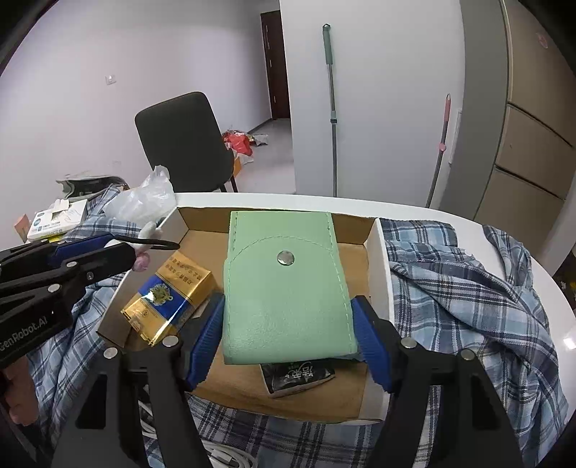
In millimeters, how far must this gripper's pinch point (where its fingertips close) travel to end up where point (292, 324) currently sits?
24

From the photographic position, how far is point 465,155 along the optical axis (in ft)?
2.477

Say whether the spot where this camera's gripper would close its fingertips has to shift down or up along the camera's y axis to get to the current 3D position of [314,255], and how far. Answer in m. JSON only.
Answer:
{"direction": "up", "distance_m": 0.028}

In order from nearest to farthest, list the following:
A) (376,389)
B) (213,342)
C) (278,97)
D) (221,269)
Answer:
(213,342) → (376,389) → (221,269) → (278,97)

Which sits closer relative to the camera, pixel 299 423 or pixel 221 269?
pixel 299 423

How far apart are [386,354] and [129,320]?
0.635ft

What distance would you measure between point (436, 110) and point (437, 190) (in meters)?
0.488

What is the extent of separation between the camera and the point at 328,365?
0.136 metres

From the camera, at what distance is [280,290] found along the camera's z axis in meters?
0.115

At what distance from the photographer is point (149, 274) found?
8.29 inches

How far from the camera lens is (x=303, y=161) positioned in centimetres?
128.8

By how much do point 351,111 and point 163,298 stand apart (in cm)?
118.0

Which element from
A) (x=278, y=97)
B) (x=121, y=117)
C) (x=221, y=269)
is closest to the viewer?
(x=221, y=269)

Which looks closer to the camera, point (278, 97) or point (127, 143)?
point (127, 143)

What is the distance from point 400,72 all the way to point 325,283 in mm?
1183

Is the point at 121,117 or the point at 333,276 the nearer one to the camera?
the point at 333,276

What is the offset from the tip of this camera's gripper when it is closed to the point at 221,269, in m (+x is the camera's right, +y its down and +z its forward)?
(-0.071, -0.005, 0.100)

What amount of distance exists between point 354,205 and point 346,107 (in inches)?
37.40

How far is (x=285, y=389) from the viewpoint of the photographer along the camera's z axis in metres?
0.126

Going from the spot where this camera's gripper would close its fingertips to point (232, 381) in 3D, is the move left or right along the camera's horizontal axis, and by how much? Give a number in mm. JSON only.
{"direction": "left", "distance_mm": 45}

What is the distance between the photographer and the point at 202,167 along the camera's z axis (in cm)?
95.5

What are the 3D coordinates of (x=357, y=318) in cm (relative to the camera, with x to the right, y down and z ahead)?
(3.6, 3.9, 10.3)

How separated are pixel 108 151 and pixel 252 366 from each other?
180.7 centimetres

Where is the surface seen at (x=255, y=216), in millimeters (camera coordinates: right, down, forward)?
(-21, -16, 143)

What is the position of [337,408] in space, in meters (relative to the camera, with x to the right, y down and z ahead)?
(0.038, 0.124, 0.126)

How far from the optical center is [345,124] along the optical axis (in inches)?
41.14

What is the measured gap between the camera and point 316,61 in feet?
2.777
